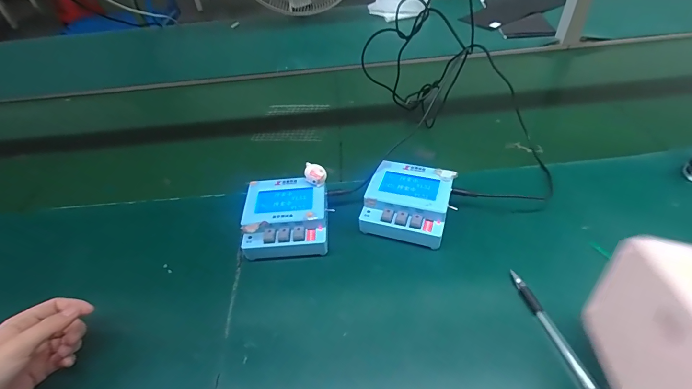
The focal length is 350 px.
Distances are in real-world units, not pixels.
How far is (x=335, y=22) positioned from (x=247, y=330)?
0.955 metres

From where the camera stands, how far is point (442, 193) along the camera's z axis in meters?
0.436

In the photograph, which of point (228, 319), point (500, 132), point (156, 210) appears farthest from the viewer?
point (500, 132)

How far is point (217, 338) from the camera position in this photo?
0.374 meters

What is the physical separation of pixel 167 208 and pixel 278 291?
0.866 feet

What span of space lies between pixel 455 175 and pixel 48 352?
0.483 m

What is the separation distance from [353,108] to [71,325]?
53.3 cm

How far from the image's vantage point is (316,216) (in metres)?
0.420

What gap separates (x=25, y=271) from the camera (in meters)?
0.569

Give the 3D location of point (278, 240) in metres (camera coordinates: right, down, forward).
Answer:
(-0.080, 0.054, 0.422)

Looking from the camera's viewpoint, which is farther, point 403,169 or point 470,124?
point 470,124

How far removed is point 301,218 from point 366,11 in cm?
85.7

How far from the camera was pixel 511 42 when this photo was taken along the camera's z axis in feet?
2.807

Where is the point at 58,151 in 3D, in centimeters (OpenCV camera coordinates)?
(-58.2, -8.7, 71.8)

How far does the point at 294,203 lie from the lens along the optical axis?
0.446 metres

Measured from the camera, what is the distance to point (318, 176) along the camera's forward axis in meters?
0.444

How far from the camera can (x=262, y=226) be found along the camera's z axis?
422 mm

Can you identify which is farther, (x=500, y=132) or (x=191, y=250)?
(x=500, y=132)

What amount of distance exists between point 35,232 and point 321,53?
0.802 meters

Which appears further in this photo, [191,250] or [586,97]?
[586,97]

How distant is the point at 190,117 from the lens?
1.038 meters

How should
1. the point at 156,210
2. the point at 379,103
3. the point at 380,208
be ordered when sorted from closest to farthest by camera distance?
the point at 380,208
the point at 156,210
the point at 379,103

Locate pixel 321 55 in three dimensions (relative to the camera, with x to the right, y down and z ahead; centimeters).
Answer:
(-7.1, -40.9, 104.2)
